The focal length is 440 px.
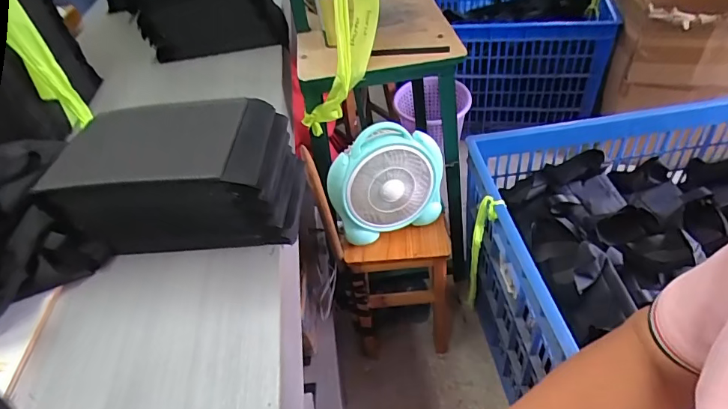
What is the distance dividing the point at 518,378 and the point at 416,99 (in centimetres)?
84.5

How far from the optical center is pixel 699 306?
0.966 ft

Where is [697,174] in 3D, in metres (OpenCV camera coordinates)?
(0.885, -0.078, 1.172)

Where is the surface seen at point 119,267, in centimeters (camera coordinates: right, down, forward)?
(-31.2, 8.0, 56.3)

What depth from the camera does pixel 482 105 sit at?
169.5 centimetres

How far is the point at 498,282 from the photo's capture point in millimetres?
1028

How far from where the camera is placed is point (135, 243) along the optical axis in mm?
579

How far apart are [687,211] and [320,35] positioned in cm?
92.7

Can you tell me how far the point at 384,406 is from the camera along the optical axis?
3.724ft

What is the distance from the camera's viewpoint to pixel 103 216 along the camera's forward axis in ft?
1.774

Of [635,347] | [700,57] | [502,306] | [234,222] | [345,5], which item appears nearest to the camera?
[635,347]

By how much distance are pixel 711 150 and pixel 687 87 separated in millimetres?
303

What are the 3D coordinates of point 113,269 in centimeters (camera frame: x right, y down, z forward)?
(-31.9, 8.2, 56.2)

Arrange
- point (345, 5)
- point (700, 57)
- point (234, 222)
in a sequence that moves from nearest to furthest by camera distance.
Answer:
1. point (234, 222)
2. point (345, 5)
3. point (700, 57)

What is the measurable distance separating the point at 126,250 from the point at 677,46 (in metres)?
1.507

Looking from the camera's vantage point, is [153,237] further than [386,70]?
No

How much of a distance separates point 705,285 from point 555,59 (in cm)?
144.2

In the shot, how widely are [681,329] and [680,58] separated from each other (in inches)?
52.30

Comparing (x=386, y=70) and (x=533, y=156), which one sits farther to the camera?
(x=533, y=156)

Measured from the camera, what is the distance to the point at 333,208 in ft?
2.882

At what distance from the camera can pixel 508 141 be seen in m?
1.089

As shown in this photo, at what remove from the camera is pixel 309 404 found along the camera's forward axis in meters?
0.928

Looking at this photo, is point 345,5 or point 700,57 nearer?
point 345,5
